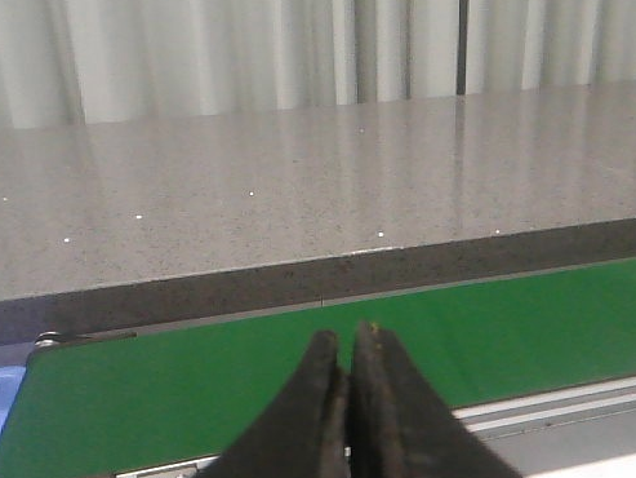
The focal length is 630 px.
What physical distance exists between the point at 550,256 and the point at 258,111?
2.345ft

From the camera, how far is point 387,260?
1.880 feet

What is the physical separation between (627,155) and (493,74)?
0.505 meters

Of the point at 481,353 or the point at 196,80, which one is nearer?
the point at 481,353

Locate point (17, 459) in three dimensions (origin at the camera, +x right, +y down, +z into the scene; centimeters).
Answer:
(-17.9, 13.1, 39.4)

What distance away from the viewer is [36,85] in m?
1.083

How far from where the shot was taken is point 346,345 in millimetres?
476

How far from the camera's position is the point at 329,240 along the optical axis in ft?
1.954

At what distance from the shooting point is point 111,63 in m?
1.093

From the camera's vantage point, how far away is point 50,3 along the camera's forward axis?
41.28 inches

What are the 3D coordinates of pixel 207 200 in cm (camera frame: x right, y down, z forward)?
(-12.5, -4.3, 72.2)

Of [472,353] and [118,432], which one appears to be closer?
[118,432]

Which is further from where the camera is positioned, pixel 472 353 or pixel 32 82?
pixel 32 82

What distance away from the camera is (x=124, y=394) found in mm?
445

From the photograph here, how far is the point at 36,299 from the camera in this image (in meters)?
0.534

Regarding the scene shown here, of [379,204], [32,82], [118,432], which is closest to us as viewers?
[118,432]

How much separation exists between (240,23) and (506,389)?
89.9cm

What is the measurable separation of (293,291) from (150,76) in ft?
2.284

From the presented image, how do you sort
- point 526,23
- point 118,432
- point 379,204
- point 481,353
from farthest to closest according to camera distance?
1. point 526,23
2. point 379,204
3. point 481,353
4. point 118,432

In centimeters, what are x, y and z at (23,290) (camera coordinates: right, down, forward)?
(-24.2, 4.2, 54.3)

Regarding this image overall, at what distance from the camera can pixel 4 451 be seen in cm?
40.1

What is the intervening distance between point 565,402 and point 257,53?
35.47 inches

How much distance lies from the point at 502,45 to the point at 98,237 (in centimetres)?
90.4
